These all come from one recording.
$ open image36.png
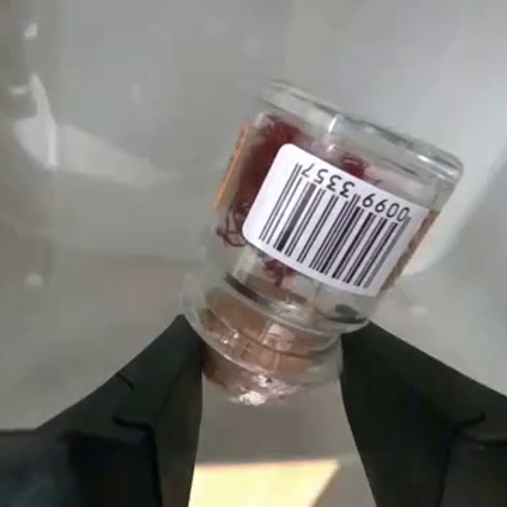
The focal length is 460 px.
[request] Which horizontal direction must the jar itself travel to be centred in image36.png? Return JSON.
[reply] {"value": "left"}
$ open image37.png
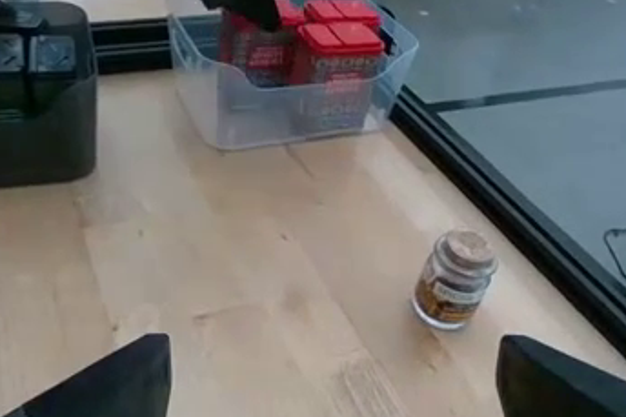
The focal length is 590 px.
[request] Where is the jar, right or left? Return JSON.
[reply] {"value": "right"}
